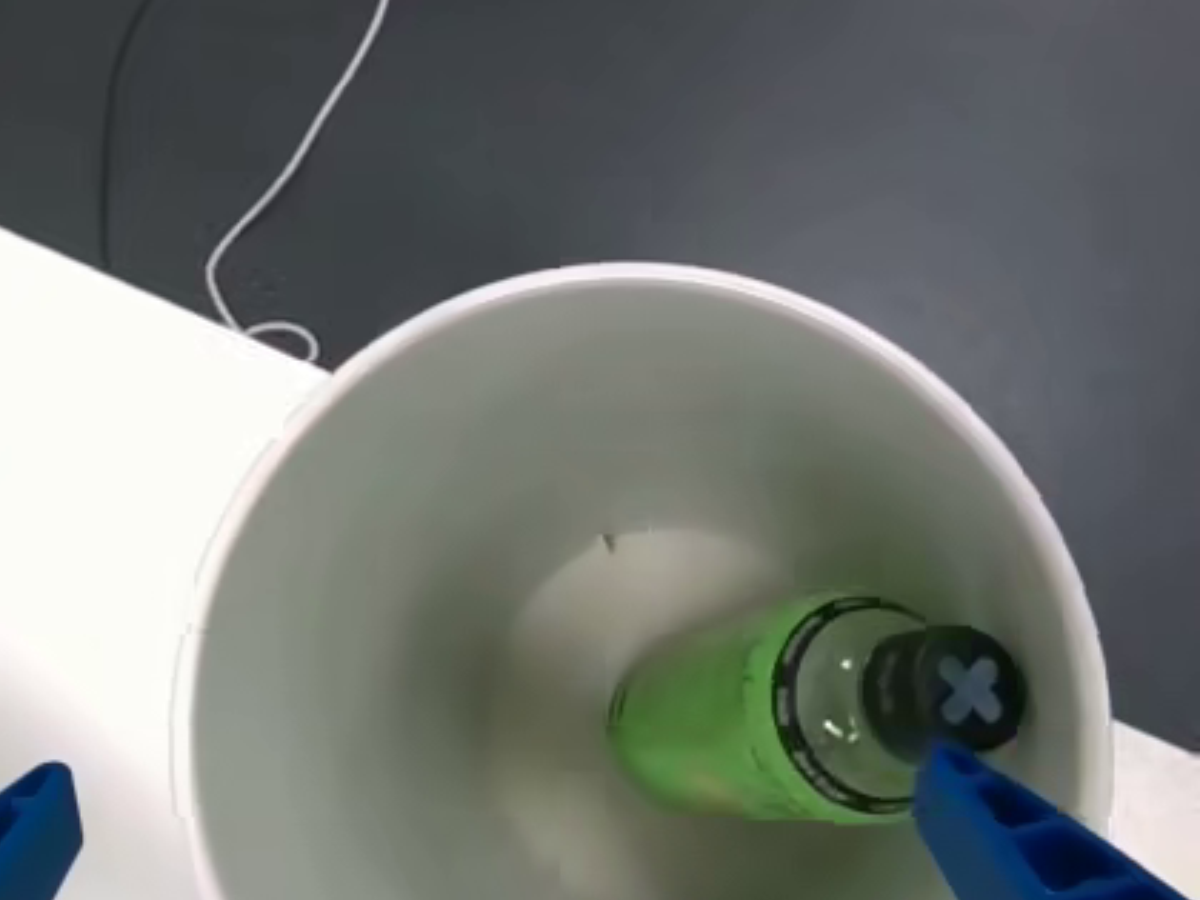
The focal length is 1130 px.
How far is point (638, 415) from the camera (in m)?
0.35
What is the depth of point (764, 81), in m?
1.31
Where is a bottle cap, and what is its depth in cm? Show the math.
Position in the image: (915, 695)
Edges: (863, 703), (1024, 680)
Size in the image = sqrt((1024 - 863)^2 + (703 - 680)^2) = 163 px
Real size ≈ 3.6 cm
Distance = focal length * real size / size in the image = 1130 * 3.6 / 163 = 25.0 cm
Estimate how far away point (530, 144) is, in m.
1.36
